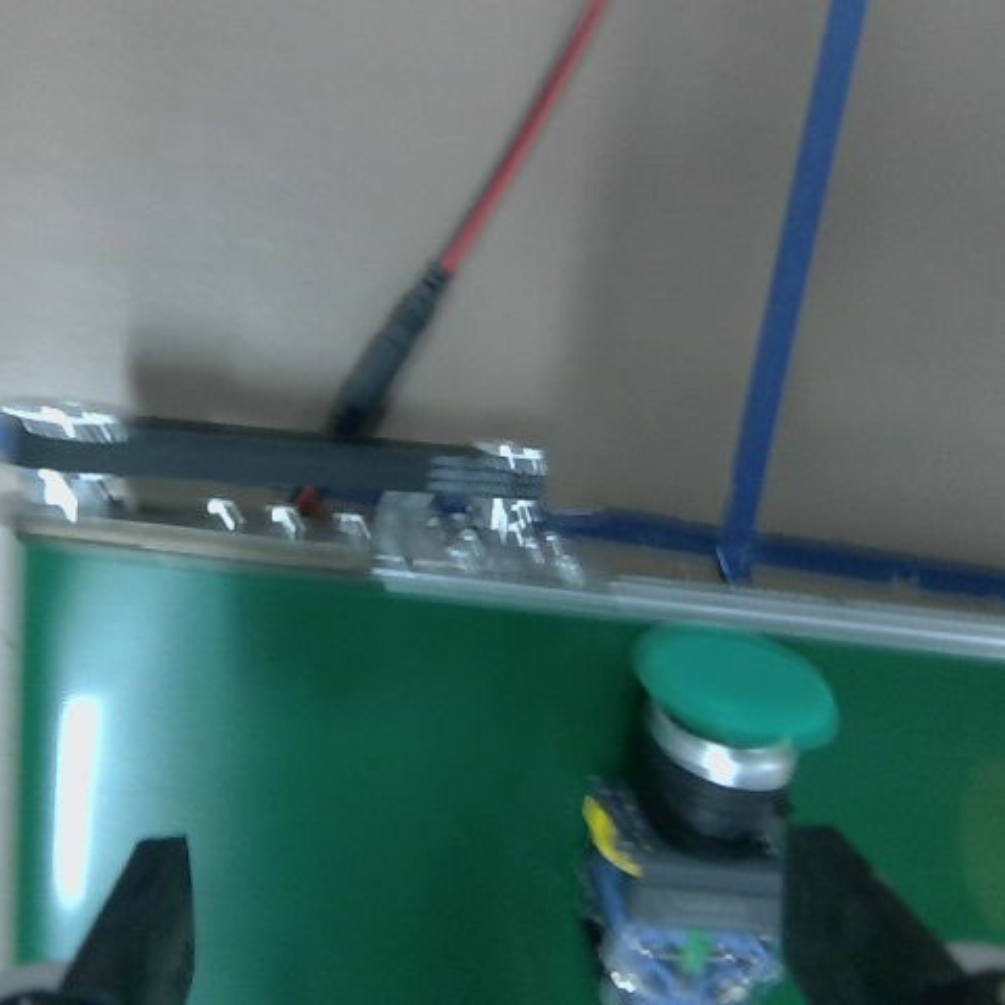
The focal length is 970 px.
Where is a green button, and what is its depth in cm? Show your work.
Location: (744, 691)
Endpoints: (638, 678), (834, 700)
Span in the image = sqrt((834 - 638)^2 + (700 - 678)^2) = 197 px
Actual span ≈ 4.5 cm
Distance = focal length * actual span / span in the image = 970 * 4.5 / 197 = 22.2 cm
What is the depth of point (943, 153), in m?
0.268
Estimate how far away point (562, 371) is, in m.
0.275
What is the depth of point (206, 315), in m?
0.268
